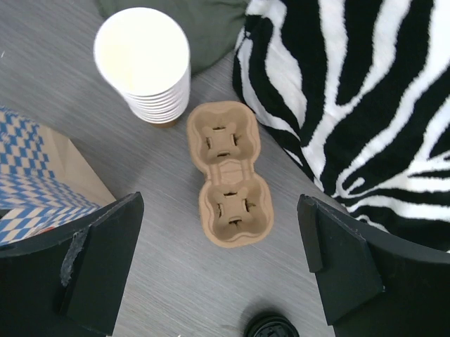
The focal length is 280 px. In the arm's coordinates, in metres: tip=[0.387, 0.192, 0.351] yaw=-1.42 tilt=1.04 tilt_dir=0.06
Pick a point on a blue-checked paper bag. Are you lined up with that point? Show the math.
Blue-checked paper bag: at (30, 198)
Where the gripper would land if lowered straight down: (195, 208)
Offset right in the image ≈ -0.149 m
Offset up in the image ≈ 0.003 m
Image right, in the arm's axes = (cos(yaw), sin(yaw)) = (cos(-1.42), sin(-1.42)) = (0.150, -0.989)
Image up, in the arm's axes = (-sin(yaw), cos(yaw)) = (0.989, 0.150)
Move = offset right · image right + offset up · image up = -0.149 · (0.150, -0.989) + 0.003 · (0.989, 0.150) = (-0.019, 0.148) m
New position = tip + move = (0.387, 0.192) + (-0.019, 0.148) = (0.368, 0.340) m
Distance to move = √((-0.019)² + 0.148²) = 0.149 m
Lined up (within 0.02 m)? 0.149 ≥ 0.02, so no
